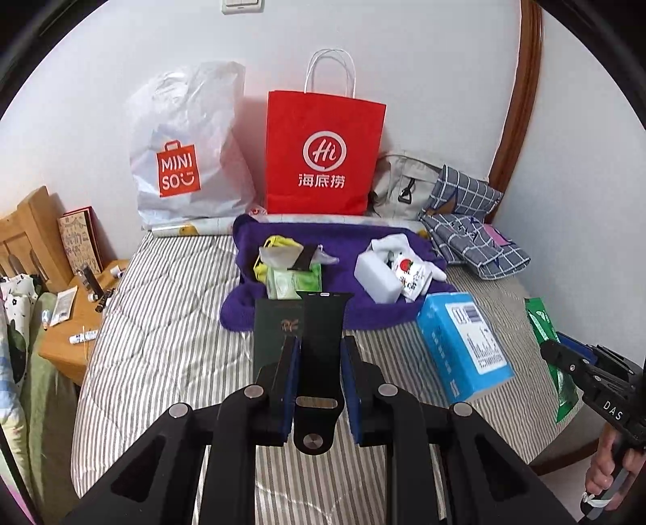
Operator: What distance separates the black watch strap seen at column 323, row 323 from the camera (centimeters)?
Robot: 12.8 cm, roughly.
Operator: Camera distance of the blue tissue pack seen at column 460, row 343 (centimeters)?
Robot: Estimated at 27.2 cm.
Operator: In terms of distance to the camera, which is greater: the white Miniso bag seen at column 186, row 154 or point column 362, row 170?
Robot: Probably point column 362, row 170.
